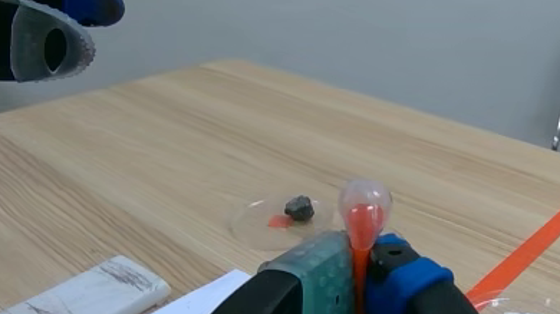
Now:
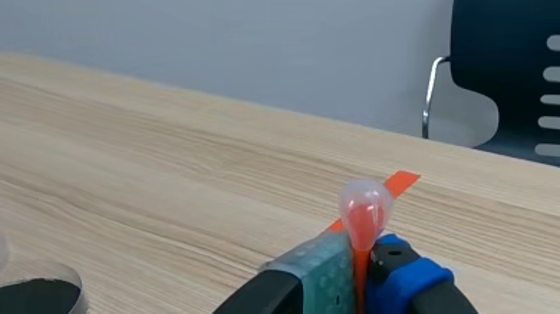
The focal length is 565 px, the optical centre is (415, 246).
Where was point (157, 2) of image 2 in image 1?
[339, 23]
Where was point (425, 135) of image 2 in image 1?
[557, 152]
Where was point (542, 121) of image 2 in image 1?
out of view
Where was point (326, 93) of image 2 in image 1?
[465, 112]
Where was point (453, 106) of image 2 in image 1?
out of view
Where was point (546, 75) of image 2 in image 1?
out of view
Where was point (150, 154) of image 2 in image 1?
[393, 154]
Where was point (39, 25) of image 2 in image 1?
[243, 34]
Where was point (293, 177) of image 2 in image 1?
[508, 183]
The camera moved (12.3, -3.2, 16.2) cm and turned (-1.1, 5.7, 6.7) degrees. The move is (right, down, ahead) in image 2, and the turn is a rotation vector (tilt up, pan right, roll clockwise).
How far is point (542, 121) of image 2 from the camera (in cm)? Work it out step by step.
Match in image 1: out of view, so can't triangulate
Depth: about 109.7 cm
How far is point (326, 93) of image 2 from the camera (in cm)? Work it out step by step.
Match in image 1: (465, 112)
Lens distortion: small
Without the rotation = (465, 112) rotated by (1.1, -5.7, -6.7) degrees = (392, 99)
Disparity in x = 392 - 326 = 66 px
Pixels from centre = 392 - 415 = -23 px
Depth = (focal length * move right - pixels from centre * move ahead) / disparity = (565 * 12.3 - (-23) * 16.2) / 66 = (6949.5 - (-372.6)) / 66 = 7322.1 / 66 = 110.9 cm
